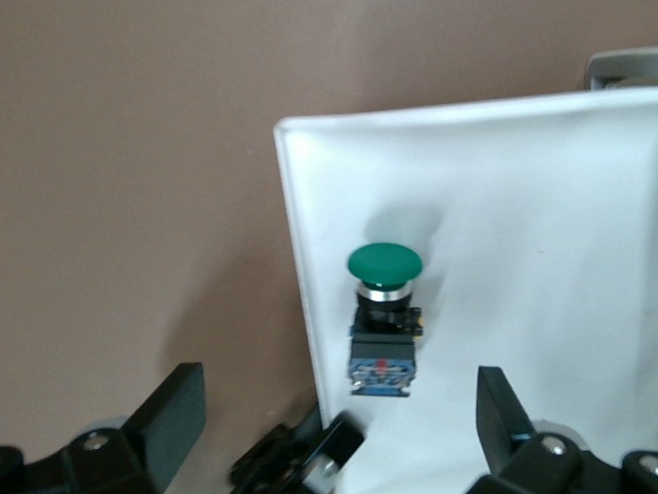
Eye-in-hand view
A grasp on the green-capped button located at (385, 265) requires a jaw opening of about 3.7 centimetres.
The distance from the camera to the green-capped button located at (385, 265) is 23.4 centimetres.
